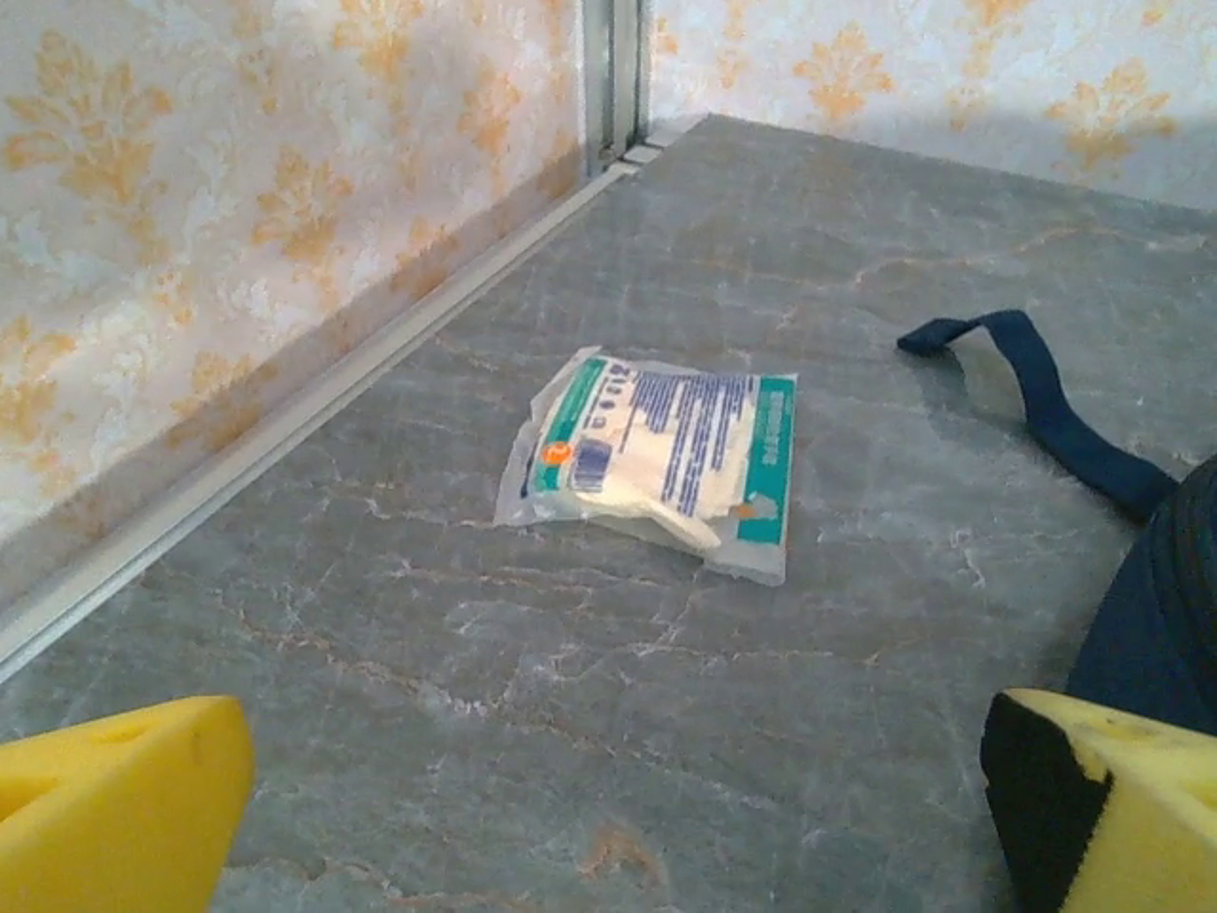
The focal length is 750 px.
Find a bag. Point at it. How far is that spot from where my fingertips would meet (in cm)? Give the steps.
Where the fingertips would meet: at (608, 735), depth ≈ 9.4 cm
Bag: at (656, 451), depth ≈ 25.0 cm
Ahead = object depth − fingertip depth = 25.0 − 9.4 = 15.6 cm
Right of the fingertips ≈ 1.8 cm
Down from the fingertips ≈ -3.7 cm
Distance = √(ahead² + right² + down²) = √(15.6² + 1.8² + (-3.7)²) = 16.1 cm
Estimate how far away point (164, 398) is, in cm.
30.7
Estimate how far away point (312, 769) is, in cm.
18.8
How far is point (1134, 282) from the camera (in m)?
0.343
